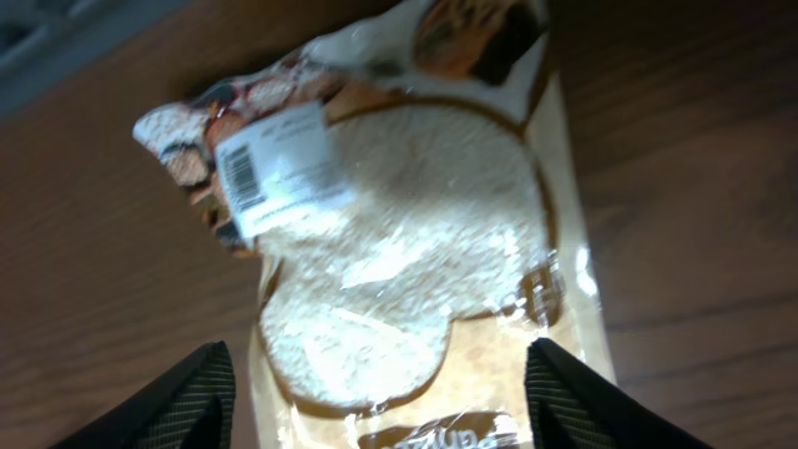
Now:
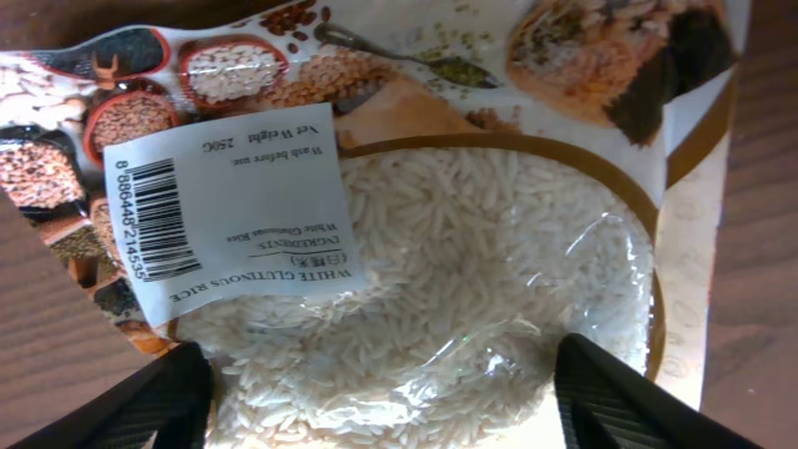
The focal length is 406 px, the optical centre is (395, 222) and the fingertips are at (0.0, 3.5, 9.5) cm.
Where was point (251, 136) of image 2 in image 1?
[281, 125]
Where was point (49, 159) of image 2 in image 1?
[190, 159]
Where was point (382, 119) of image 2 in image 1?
[345, 102]
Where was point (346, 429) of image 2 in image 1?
[358, 286]
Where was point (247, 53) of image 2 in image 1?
[275, 84]
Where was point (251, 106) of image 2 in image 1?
[280, 110]
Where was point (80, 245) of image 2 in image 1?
[209, 202]
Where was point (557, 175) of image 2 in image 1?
[446, 112]
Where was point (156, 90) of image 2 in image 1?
[234, 113]
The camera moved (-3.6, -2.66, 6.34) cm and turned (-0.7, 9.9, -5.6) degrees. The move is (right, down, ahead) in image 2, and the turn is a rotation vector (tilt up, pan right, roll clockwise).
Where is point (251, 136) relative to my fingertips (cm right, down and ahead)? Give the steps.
Same point in image 1: (281, 125)
Lens distortion: small
Without the rotation = (281, 125) rotated by (0.7, -9.9, 5.6) degrees = (212, 98)
Disparity in x = 212 - 251 = -39 px
Pixels from centre = 212 - 395 = -183 px
Depth = (focal length · move right - pixels from centre · move ahead) / disparity = (406 · (-3.6) - (-183) · 6.34) / (-39) = (-1461.6 - (-1160.22)) / (-39) = -301.38 / (-39) = 7.7 cm
Right of the camera = (x - centre x) · depth / focal length = (251 - 395) · 7.7 / 406 = -2.7 cm
Down from the camera = (y - centre y) · depth / focal length = (136 - 222) · 7.7 / 406 = -1.6 cm
From the fingertips = (right, down, depth) - fingertips = (-2.7, -1.6, 7.7) - (0.0, 3.5, 9.5) = (-2.7, -5.1, -1.8) cm
Between the fingers? no
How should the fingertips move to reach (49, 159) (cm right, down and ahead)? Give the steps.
Same point in image 1: (190, 159)
Lens distortion: small
Without the rotation = (190, 159) rotated by (0.7, -9.9, 5.6) degrees = (101, 121)
Disparity in x = 101 - 49 = 52 px
Pixels from centre = 101 - 395 = -294 px
Depth = (focal length · move right - pixels from centre · move ahead) / disparity = (406 · (-3.6) - (-294) · 6.34) / 52 = (-1461.6 - (-1863.96)) / 52 = 402.36 / 52 = 7.7 cm
Right of the camera = (x - centre x) · depth / focal length = (49 - 395) · 7.7 / 406 = -6.6 cm
Down from the camera = (y - centre y) · depth / focal length = (159 - 222) · 7.7 / 406 = -1.2 cm
From the fingertips = (right, down, depth) - fingertips = (-6.6, -1.2, 7.7) - (0.0, 3.5, 9.5) = (-6.6, -4.7, -1.8) cm
Between the fingers? no
